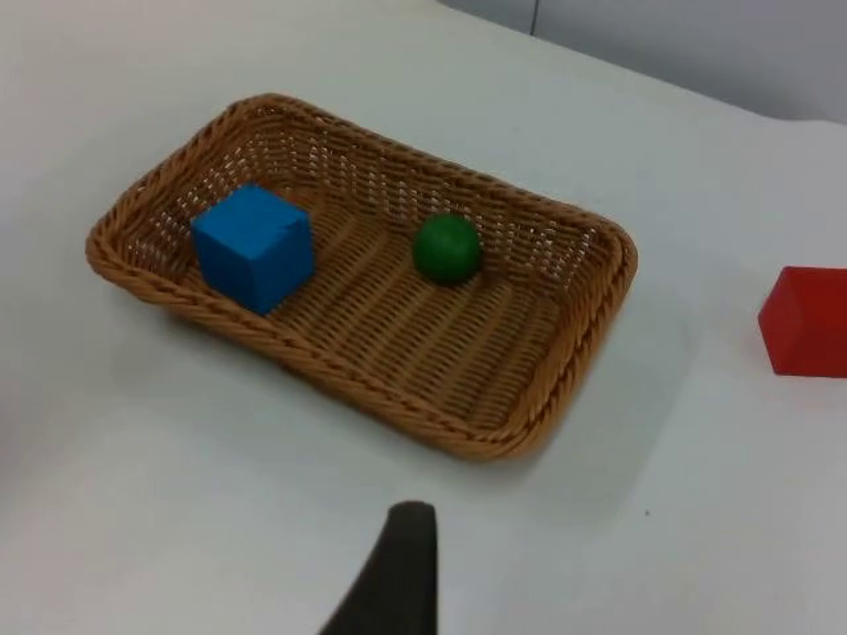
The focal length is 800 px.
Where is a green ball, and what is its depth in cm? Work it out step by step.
Pixel: (447, 246)
Edge pixels: (447, 213), (447, 286)
Span in pixels = 286 - 213 = 73 px
True span: about 4.7 cm
Distance from the camera = focal length * true span / span in pixels = 800 * 4.7 / 73 = 51.5 cm
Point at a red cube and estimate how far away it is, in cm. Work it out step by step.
Pixel: (807, 323)
Edge pixels: (802, 266), (802, 376)
Span in pixels = 376 - 266 = 110 px
True span: about 6.8 cm
Distance from the camera = focal length * true span / span in pixels = 800 * 6.8 / 110 = 49.5 cm
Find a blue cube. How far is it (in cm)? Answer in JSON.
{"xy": [253, 246], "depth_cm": 46.7}
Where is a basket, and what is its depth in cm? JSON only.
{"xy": [556, 398], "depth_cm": 40.4}
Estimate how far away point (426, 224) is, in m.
0.52
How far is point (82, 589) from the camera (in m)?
0.39
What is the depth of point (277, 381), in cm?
48.1
